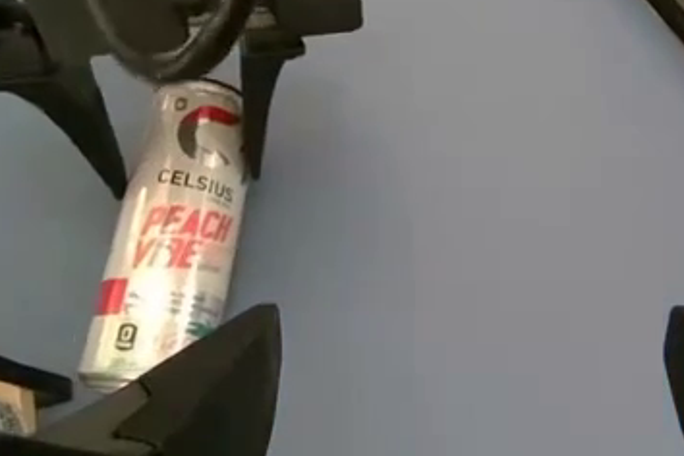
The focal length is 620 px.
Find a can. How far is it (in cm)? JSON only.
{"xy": [165, 290], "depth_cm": 27.9}
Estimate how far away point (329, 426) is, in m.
0.310
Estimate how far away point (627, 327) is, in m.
0.338
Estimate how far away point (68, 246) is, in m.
0.336
